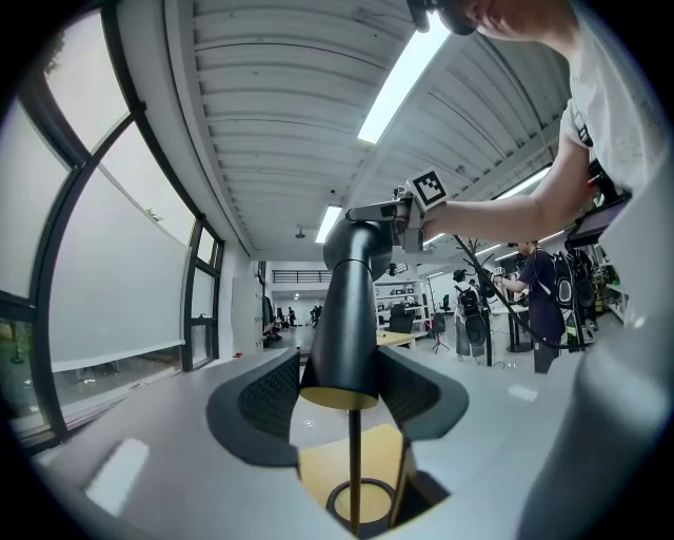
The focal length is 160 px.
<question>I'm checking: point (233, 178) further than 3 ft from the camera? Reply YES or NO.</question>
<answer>YES</answer>
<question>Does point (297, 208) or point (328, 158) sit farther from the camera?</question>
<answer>point (297, 208)</answer>
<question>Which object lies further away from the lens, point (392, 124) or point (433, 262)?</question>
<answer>point (433, 262)</answer>
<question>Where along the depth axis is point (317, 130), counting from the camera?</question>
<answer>4.4 ft</answer>
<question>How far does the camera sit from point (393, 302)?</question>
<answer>15.1 ft</answer>
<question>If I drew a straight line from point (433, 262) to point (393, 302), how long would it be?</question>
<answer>6.4 ft</answer>
